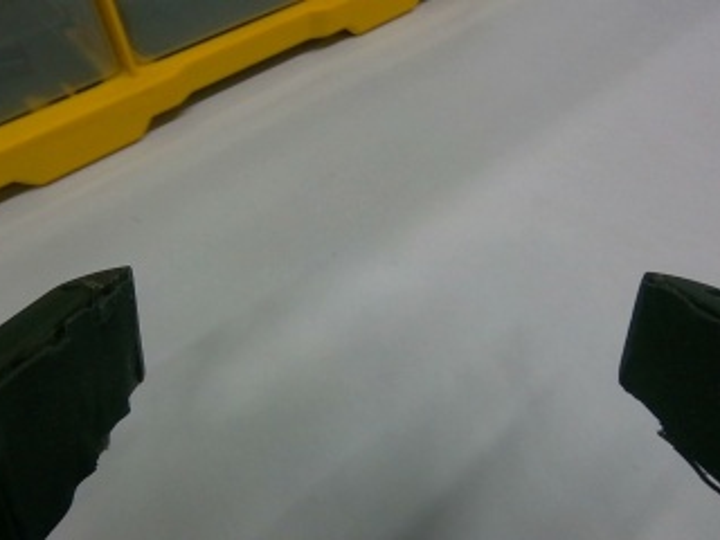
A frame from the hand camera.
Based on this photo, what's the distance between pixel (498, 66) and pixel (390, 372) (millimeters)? approx. 193 millimeters
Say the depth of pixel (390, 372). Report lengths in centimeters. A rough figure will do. approx. 16 centimeters
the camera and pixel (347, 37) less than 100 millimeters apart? no
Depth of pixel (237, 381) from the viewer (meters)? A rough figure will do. approx. 0.15 meters
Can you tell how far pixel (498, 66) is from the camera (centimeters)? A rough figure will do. approx. 27 centimeters
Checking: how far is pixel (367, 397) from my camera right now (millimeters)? approx. 153 millimeters
